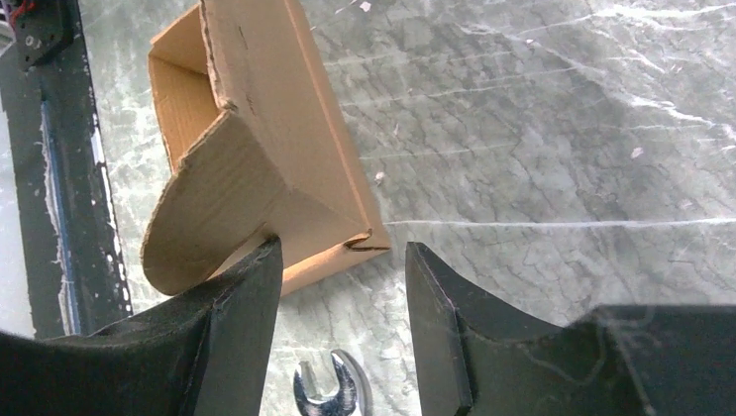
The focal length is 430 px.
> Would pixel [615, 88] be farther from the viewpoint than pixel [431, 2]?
Nope.
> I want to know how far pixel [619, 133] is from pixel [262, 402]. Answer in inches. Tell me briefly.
The real-world distance between pixel [619, 133] and pixel [262, 402] is approximately 10.0 inches.
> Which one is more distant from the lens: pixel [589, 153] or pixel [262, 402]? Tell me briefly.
Ranking pixel [589, 153] and pixel [262, 402] by depth, the farther comes out as pixel [262, 402].
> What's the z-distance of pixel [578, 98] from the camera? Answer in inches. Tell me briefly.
The camera sees pixel [578, 98] at a depth of 8.5 inches.
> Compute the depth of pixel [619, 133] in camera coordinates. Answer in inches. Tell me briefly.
Pixel [619, 133] sits 8.2 inches from the camera.
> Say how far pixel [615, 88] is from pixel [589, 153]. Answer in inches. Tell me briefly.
The distance separating pixel [615, 88] and pixel [589, 153] is roughly 1.3 inches.
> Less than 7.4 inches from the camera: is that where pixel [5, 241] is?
Nope.
